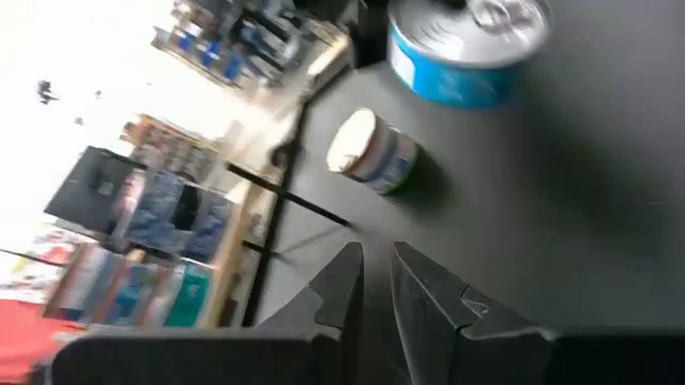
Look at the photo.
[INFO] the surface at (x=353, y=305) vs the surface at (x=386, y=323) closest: The surface at (x=353, y=305)
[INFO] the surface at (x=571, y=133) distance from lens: 282 mm
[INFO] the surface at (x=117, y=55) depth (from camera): 4516 mm
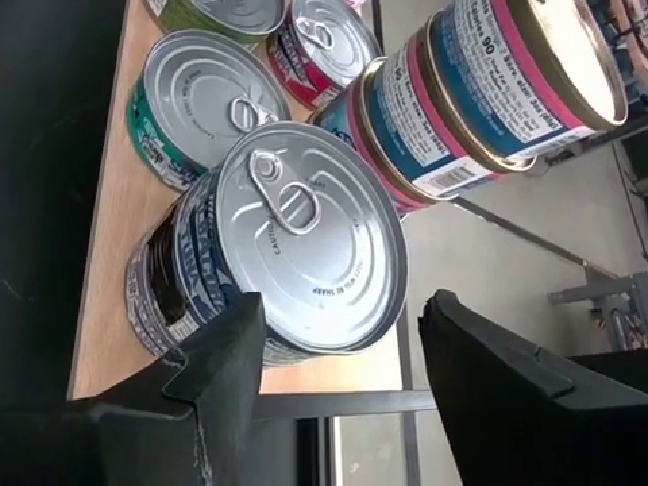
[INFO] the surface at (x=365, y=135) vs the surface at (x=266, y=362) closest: The surface at (x=266, y=362)
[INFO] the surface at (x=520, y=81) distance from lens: 165 mm
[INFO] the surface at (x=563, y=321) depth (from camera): 2693 mm
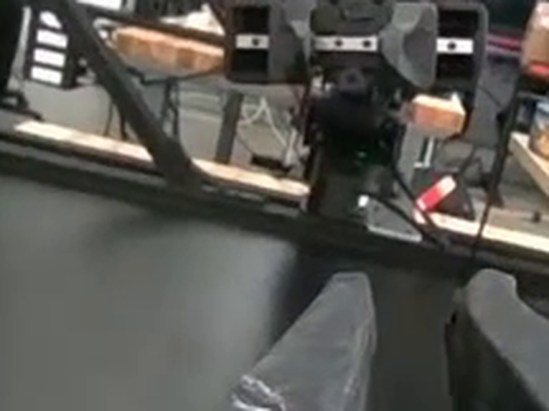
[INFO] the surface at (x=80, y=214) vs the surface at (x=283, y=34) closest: The surface at (x=283, y=34)
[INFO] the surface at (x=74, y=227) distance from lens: 691 mm
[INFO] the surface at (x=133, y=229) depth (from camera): 710 mm
